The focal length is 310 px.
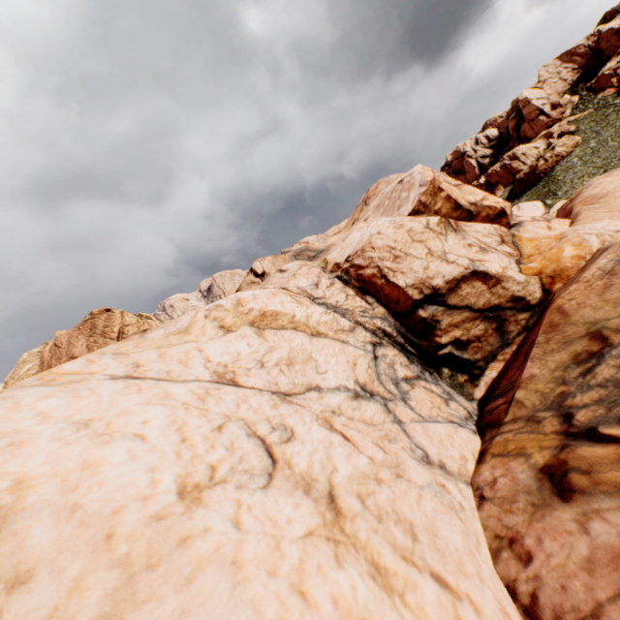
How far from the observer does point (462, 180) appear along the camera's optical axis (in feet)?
252

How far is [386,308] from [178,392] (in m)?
9.76

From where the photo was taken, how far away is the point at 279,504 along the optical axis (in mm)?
5520

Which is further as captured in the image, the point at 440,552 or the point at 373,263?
the point at 373,263

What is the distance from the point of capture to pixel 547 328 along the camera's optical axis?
988 cm

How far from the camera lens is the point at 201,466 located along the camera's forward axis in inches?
223

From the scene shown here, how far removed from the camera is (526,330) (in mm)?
12578

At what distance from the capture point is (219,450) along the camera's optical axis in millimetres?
6160

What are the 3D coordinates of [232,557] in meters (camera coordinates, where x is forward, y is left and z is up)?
(4.22, 1.06, -3.37)

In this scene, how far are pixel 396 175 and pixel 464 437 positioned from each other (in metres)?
21.1

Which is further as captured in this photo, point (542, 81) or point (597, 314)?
point (542, 81)

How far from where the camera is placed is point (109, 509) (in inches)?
172

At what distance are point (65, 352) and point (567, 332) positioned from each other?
72.7 m

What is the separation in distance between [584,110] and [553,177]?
18824 mm

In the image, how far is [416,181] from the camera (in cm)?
1733

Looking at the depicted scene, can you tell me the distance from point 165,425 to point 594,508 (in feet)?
25.2

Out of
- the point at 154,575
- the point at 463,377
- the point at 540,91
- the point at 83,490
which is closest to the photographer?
the point at 154,575

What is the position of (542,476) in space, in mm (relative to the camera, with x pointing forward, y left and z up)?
(6180, -4625, -3312)

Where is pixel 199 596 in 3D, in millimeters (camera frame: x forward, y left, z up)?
(3740, 1338, -3454)

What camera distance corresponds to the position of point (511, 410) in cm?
903

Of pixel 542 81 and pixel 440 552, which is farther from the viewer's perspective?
pixel 542 81

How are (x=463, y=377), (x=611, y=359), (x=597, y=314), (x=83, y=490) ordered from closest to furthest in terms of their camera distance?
1. (x=83, y=490)
2. (x=611, y=359)
3. (x=597, y=314)
4. (x=463, y=377)

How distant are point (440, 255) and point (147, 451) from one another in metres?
12.9
